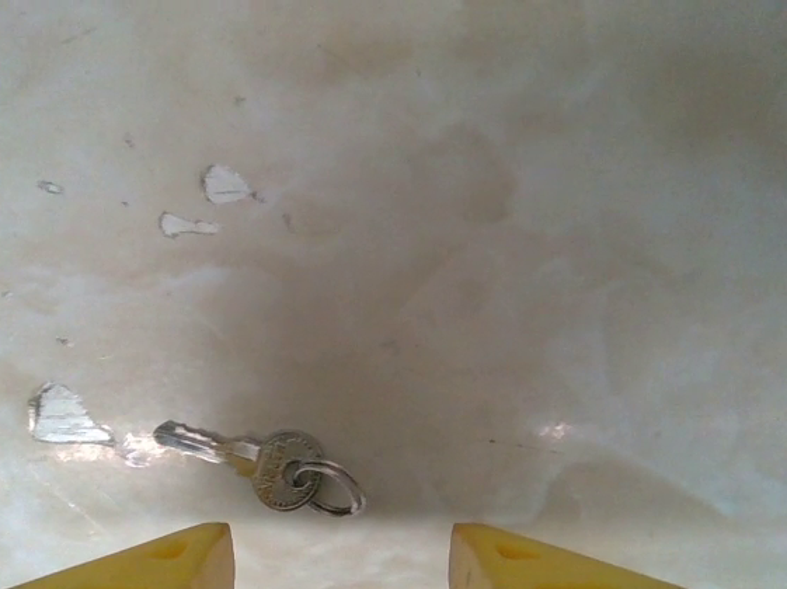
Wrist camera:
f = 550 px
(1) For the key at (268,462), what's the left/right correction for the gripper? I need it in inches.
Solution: 0.6 inches left
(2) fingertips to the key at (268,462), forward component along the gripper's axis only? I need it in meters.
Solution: 0.020 meters
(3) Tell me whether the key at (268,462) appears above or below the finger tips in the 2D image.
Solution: above
